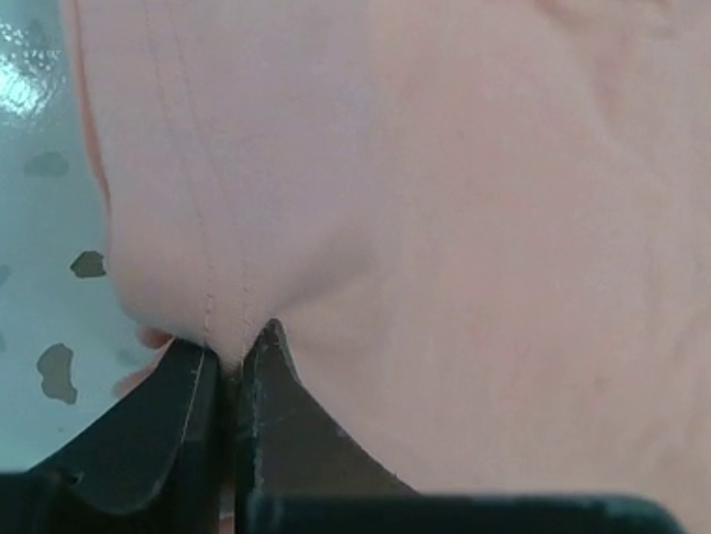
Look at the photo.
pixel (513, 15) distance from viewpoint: 26.8 centimetres
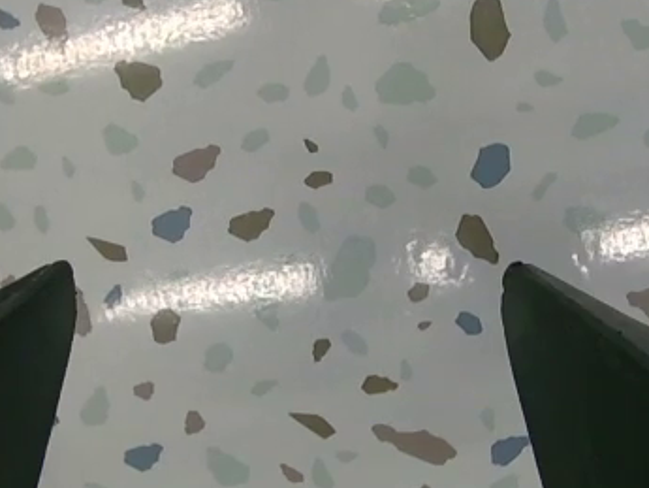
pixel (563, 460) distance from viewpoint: 12.2 centimetres
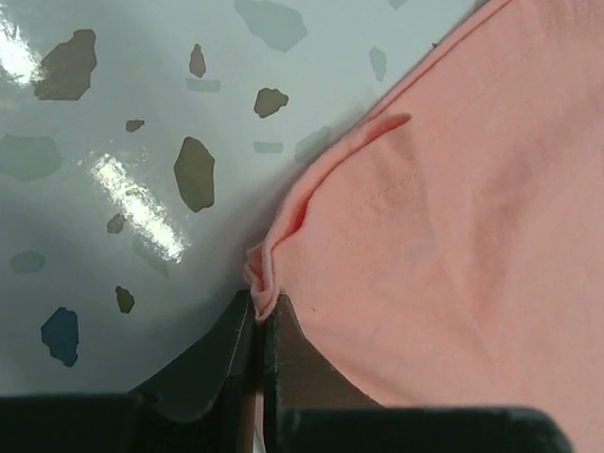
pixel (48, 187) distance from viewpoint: 11.5 centimetres
